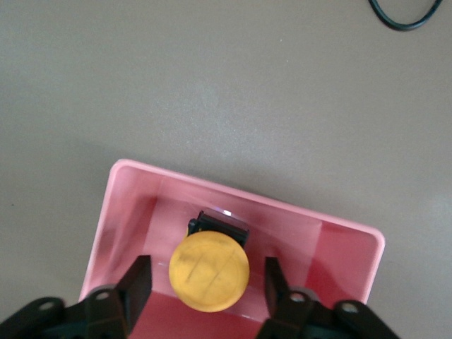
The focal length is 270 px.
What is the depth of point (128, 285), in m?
0.123
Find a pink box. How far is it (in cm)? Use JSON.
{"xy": [328, 254], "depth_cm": 18.6}
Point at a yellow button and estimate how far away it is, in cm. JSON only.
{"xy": [209, 266], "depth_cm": 12.6}
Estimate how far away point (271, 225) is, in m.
0.206
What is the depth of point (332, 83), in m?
0.203
